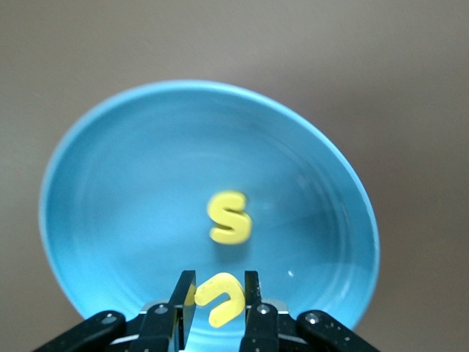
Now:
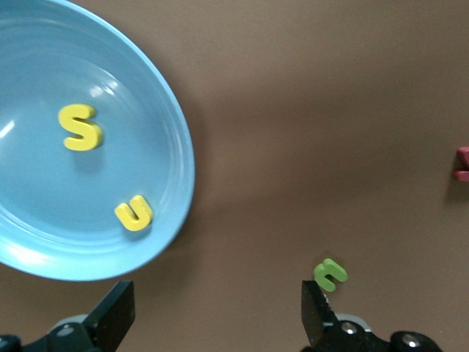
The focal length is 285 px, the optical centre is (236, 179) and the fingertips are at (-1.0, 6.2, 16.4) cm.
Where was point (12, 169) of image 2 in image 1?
[146, 254]
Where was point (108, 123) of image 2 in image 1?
[261, 213]
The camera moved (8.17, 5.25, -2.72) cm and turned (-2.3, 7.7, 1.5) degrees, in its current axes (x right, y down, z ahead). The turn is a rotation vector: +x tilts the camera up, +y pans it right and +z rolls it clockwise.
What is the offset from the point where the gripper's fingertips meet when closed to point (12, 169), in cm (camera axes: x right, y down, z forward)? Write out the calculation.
Same point in image 1: (146, 254)
Lens distortion: small
With the camera's turn undone = (146, 254) rotated by (2.3, -7.7, -1.5) degrees = (105, 248)
Parallax in x = 105 - 12 = 93 px
Pixels from centre = 105 - 236 = -131 px
Depth = (focal length * move right - pixels from centre * move ahead) / parallax = (285 * 8.17 - (-131) * (-2.72)) / 93 = (2328.45 - 356.32) / 93 = 1972.13 / 93 = 21.2 cm
Right of the camera ~ -16.9 cm
Down from the camera ~ -0.8 cm
From the fingertips = (right, down, depth) - fingertips = (-16.9, -0.8, 21.2) - (-1.0, 6.2, 16.4) = (-15.9, -7.0, 4.8) cm
Between the fingers? no
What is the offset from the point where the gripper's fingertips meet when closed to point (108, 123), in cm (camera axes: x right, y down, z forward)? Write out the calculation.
Same point in image 1: (261, 213)
Lens distortion: small
With the camera's turn undone = (261, 213) rotated by (2.3, -7.7, -1.5) degrees = (223, 201)
Parallax in x = 223 - 108 = 115 px
Pixels from centre = 223 - 236 = -13 px
Depth = (focal length * move right - pixels from centre * move ahead) / parallax = (285 * 8.17 - (-13) * (-2.72)) / 115 = (2328.45 - 35.36) / 115 = 2293.09 / 115 = 19.9 cm
Right of the camera ~ -9.1 cm
Down from the camera ~ -3.9 cm
From the fingertips = (right, down, depth) - fingertips = (-9.1, -3.9, 19.9) - (-1.0, 6.2, 16.4) = (-8.1, -10.1, 3.5) cm
Between the fingers? no
